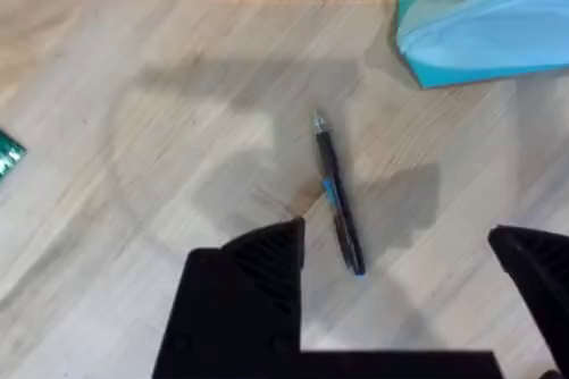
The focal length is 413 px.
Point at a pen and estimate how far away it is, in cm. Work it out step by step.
Position in the image: (338, 205)
Opposite edges: (314, 115), (357, 276)
Apparent size = √((357 - 314)² + (276 - 115)²) = 167 px
True size ≈ 13.9 cm
Depth = focal length · true size / apparent size = 413 · 13.9 / 167 = 34.4 cm
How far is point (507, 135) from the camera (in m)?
0.358
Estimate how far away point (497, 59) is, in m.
0.311
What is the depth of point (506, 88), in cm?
35.2
